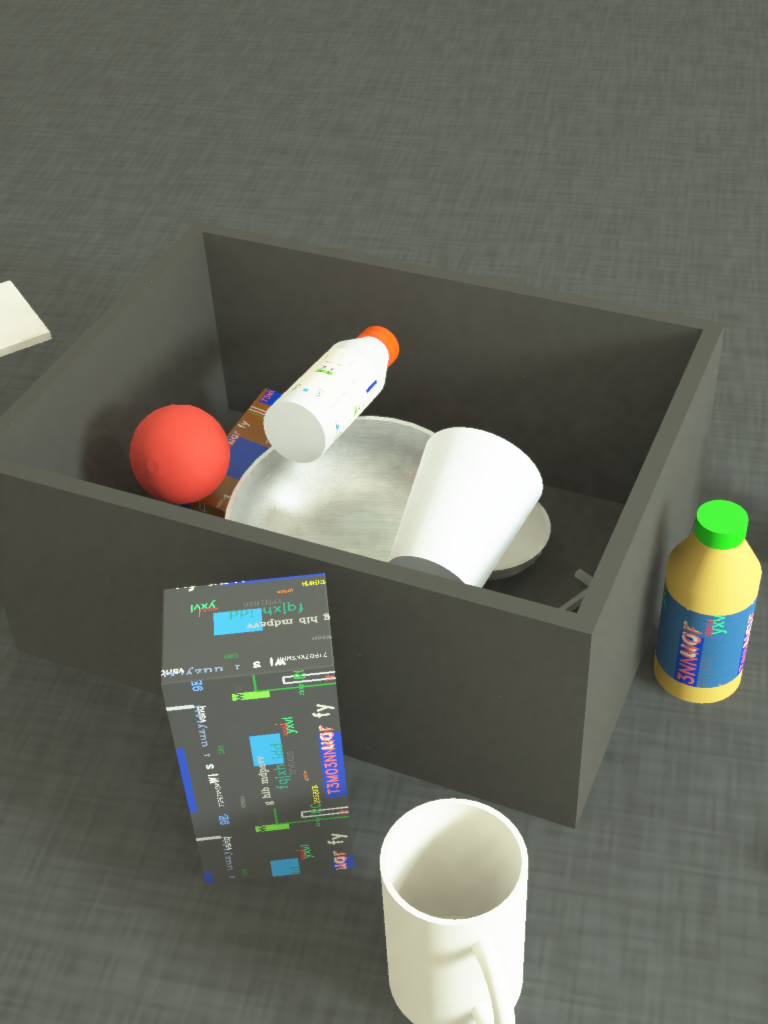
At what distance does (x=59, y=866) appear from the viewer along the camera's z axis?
81.9cm

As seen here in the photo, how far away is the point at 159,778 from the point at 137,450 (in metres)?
0.213

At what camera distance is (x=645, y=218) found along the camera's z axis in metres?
1.343

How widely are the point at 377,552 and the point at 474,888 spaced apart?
248 mm

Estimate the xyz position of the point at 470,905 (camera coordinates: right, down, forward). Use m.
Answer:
(0.048, 0.220, 0.769)

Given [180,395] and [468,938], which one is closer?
[468,938]

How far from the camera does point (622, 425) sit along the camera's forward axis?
3.230ft

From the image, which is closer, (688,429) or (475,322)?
(688,429)

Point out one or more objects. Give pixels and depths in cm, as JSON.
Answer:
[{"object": "cup", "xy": [465, 505], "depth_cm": 79.4}, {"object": "bottle", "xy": [707, 607], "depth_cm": 83.3}]

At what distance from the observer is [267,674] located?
0.690 metres

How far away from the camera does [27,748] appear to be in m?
0.886

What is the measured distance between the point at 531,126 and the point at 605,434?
61.8 cm

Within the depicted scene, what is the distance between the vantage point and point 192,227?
1.033 m

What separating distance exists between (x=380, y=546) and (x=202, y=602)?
216 millimetres

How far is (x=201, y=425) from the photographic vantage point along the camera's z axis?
35.63 inches

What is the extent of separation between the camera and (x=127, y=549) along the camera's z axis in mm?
825

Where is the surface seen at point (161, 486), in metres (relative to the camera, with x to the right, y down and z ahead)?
(-0.146, -0.017, 0.905)

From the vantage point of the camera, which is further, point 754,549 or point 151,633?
point 754,549
